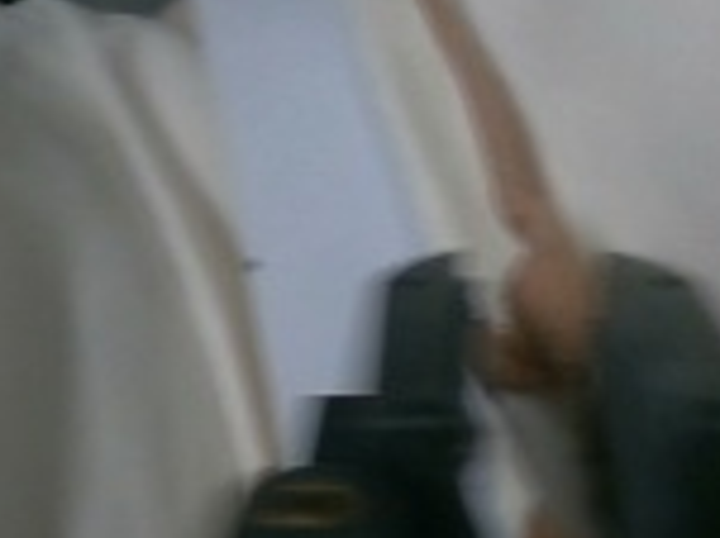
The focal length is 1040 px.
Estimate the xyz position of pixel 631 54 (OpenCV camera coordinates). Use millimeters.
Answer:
(43, -34, 162)

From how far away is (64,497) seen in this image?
17.2 cm

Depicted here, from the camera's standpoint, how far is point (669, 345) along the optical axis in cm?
8.4

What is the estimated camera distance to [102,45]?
0.265 meters

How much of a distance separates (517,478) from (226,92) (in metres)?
0.103

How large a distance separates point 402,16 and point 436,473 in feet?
0.398

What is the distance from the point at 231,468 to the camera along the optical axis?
186mm

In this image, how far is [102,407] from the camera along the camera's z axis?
184mm

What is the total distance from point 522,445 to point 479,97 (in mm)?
58

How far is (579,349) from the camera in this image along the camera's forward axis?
0.099 meters

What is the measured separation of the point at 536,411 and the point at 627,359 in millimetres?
37

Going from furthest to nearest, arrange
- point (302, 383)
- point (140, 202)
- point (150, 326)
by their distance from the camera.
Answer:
point (140, 202) → point (150, 326) → point (302, 383)

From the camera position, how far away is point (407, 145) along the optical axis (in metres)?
0.169

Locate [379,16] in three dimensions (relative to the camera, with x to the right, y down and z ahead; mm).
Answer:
(4, -45, 186)

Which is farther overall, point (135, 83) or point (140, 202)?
point (135, 83)

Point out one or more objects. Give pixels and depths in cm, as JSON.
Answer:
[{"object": "binding", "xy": [541, 302], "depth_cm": 10.8}]

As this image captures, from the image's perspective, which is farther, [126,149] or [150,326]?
[126,149]

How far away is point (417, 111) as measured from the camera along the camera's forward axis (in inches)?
6.75
